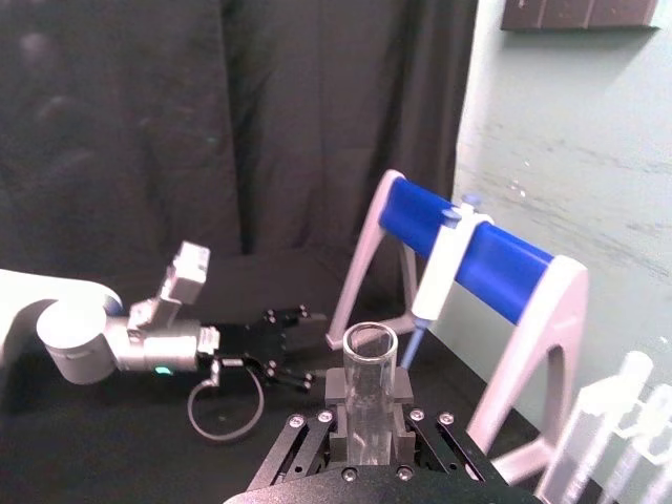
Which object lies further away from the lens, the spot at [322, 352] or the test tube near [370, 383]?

The spot at [322, 352]

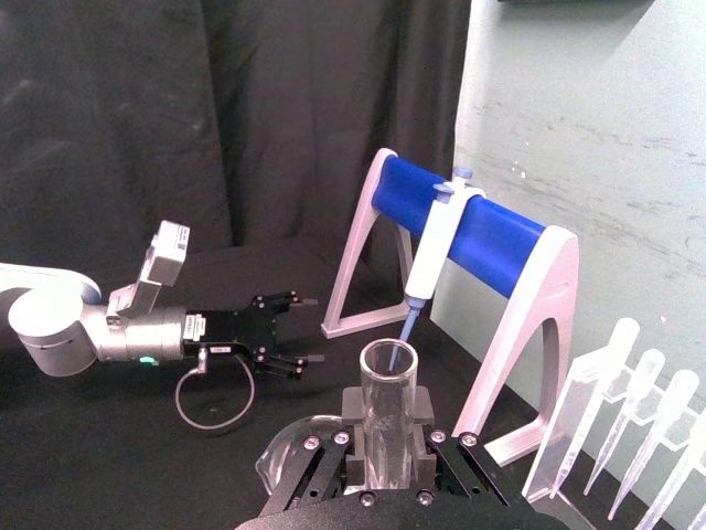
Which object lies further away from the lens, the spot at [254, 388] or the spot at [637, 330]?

The spot at [254, 388]

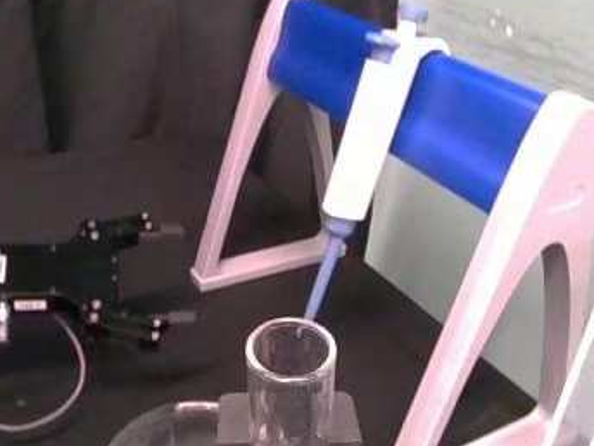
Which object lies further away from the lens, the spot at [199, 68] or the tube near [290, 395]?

The spot at [199, 68]

